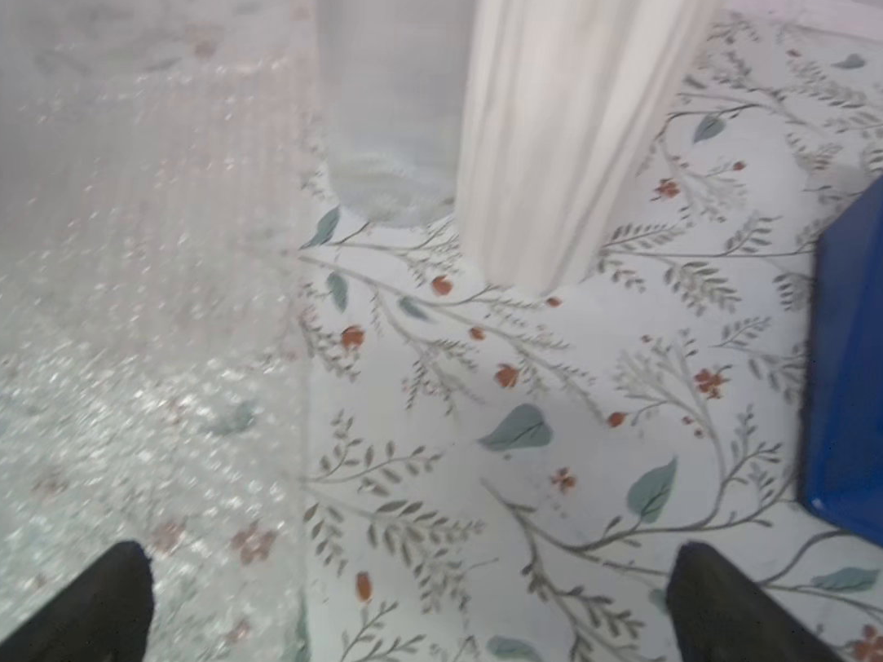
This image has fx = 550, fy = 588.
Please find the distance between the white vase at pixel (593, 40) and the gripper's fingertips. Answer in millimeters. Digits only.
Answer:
146
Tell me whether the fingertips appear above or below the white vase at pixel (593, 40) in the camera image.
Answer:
below
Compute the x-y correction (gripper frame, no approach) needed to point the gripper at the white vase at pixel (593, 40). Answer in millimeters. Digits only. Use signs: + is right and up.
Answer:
54, 71
